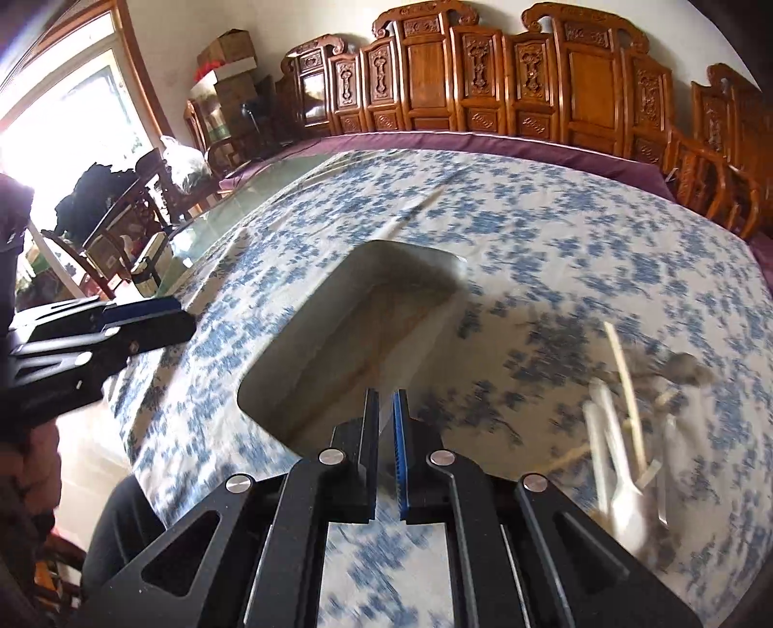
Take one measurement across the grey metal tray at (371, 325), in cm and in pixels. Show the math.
Real span ≈ 11.8 cm
Edge pixels: (309, 297), (409, 384)
Span in the image = √((409 − 309)² + (384 − 297)²) = 133 px
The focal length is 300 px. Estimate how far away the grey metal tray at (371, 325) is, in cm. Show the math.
Depth = focal length × real span / span in the image = 300 × 11.8 / 133 = 26.6 cm
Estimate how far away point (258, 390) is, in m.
0.230
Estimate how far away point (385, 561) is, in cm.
15.8
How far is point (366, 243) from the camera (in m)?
0.296
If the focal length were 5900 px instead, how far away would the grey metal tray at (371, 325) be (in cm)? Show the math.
Depth = focal length × real span / span in the image = 5900 × 11.8 / 133 = 523.5 cm
